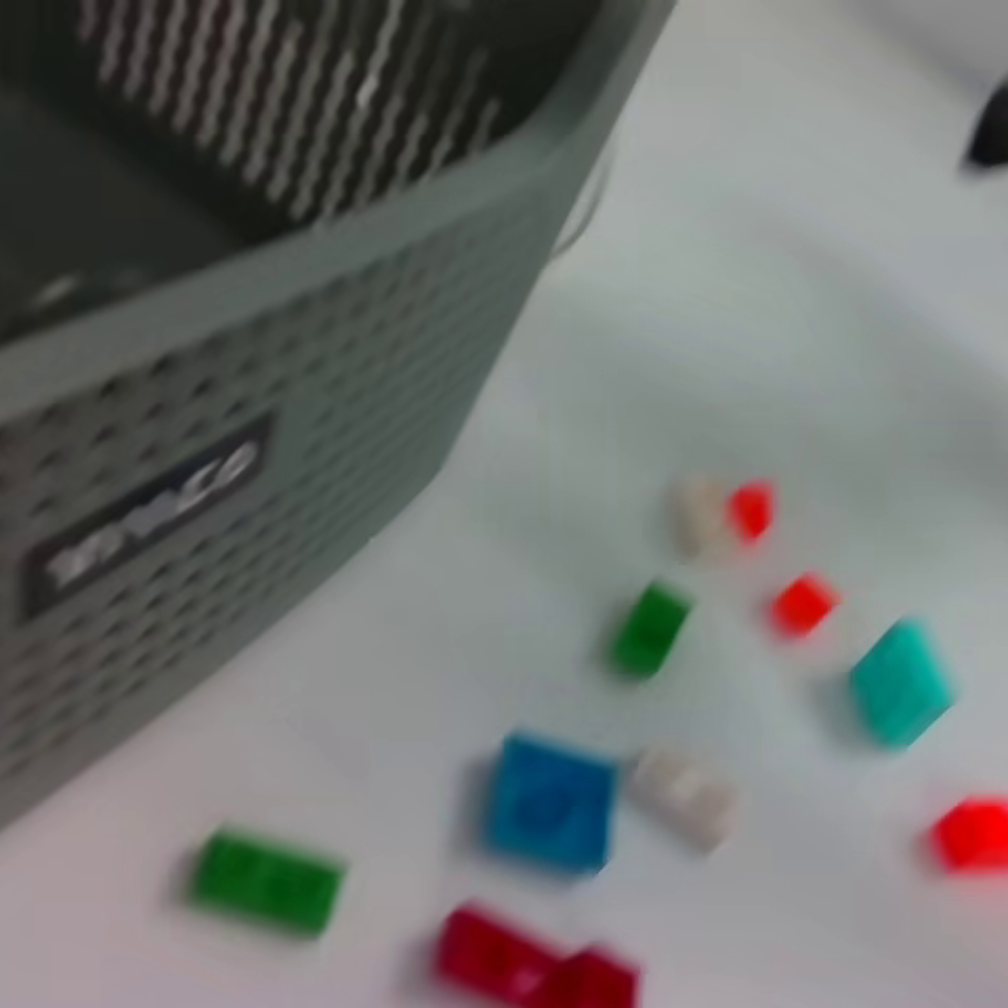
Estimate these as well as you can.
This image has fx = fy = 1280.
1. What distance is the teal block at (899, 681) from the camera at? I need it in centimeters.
Around 41.0 centimeters.
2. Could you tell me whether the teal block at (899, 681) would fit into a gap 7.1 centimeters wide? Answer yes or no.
Yes.
